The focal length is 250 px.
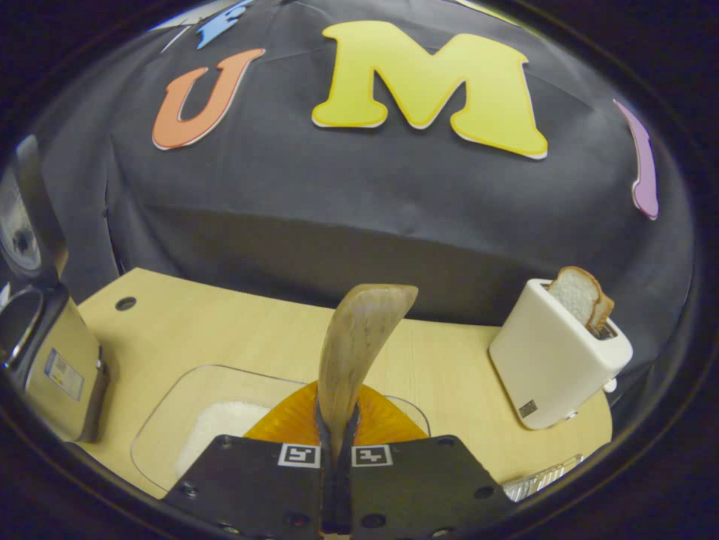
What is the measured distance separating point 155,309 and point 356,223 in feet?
1.450

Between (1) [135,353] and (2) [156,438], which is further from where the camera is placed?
(1) [135,353]

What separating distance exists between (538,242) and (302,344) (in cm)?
40.8

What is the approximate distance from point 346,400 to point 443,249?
1.048 ft

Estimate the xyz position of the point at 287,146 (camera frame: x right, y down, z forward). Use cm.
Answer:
(-11.0, -23.3, 34.7)

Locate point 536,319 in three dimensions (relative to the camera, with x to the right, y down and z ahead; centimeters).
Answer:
(24.0, 6.5, 26.1)

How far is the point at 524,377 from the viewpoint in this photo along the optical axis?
0.244 meters

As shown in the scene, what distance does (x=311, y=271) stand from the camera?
44.2 centimetres

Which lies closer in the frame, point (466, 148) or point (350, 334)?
point (350, 334)

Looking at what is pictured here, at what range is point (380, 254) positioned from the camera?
393mm

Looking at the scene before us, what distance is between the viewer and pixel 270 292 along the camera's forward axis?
19.58 inches

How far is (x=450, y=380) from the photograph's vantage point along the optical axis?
11.67 inches

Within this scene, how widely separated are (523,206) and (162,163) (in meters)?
0.742

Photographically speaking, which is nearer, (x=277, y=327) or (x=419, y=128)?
(x=419, y=128)

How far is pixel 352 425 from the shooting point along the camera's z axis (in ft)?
0.278

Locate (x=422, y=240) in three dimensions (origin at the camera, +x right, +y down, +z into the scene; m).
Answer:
(0.096, -0.052, 0.361)

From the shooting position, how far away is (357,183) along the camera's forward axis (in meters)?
0.348

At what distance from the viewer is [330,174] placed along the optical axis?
0.352 metres

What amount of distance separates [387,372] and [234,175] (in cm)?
45.4

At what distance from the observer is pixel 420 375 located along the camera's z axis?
12.05 inches

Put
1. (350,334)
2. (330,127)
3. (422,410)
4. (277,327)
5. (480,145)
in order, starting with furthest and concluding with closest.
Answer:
1. (277,327)
2. (330,127)
3. (480,145)
4. (422,410)
5. (350,334)

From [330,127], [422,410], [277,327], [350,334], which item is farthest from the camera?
[277,327]

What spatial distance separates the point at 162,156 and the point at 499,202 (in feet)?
2.348
